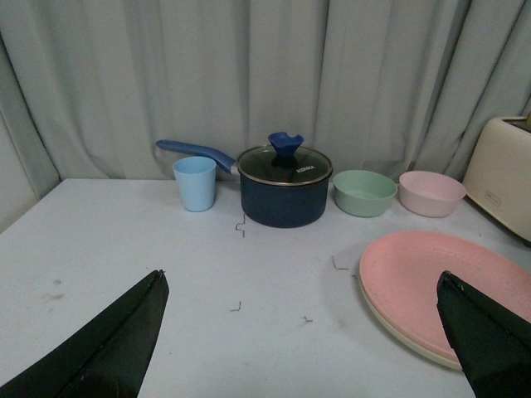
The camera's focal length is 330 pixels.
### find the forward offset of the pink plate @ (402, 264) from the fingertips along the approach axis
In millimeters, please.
294 millimeters

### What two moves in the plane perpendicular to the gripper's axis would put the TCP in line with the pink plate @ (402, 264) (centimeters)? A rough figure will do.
19 centimeters right / 25 centimeters down

